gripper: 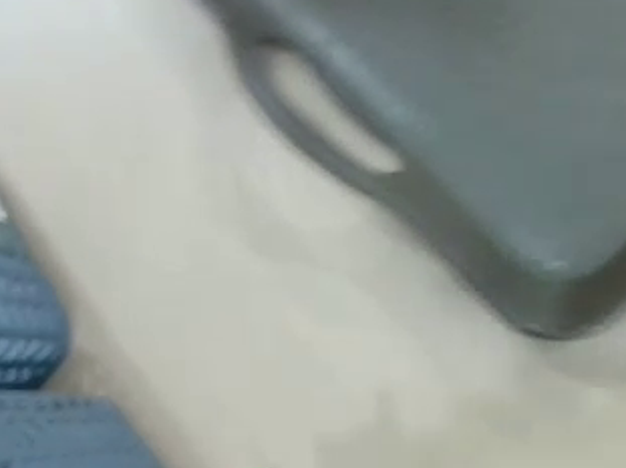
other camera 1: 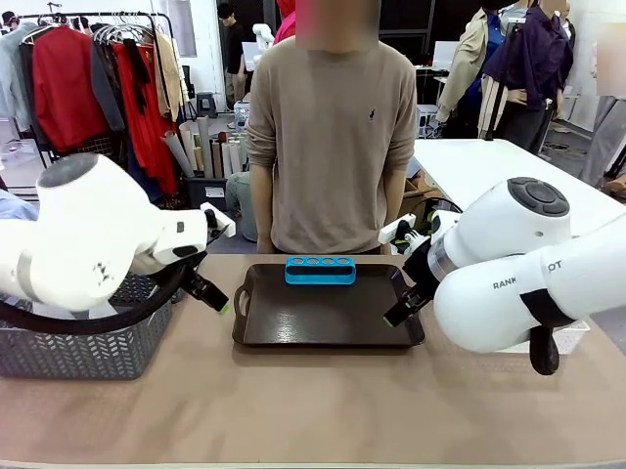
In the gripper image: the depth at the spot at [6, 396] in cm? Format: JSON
{"answer_cm": 25.8}

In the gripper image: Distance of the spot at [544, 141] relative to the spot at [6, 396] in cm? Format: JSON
{"answer_cm": 23.3}

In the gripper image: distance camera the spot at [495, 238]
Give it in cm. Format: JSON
{"answer_cm": 28.5}

